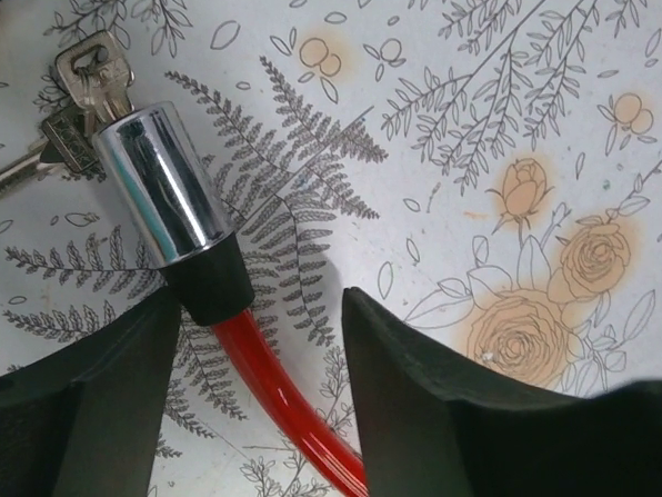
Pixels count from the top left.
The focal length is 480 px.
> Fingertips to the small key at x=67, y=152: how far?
0.071 m
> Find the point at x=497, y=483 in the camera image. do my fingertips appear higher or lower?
higher
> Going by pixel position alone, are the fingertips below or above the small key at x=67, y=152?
below
